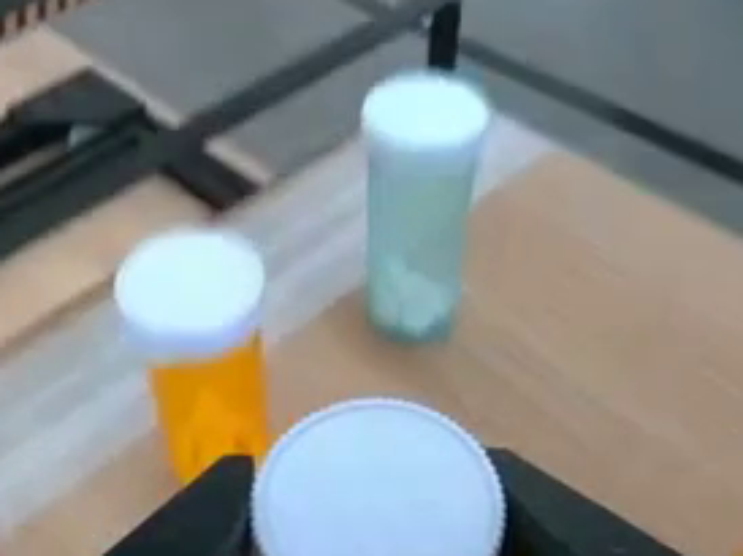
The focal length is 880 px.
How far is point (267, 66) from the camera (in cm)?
222.1
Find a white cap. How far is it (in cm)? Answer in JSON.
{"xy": [375, 522], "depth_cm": 9.0}
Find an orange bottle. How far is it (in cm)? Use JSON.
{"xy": [193, 351], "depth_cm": 15.1}
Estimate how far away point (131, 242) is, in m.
0.473
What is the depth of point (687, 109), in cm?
201.1
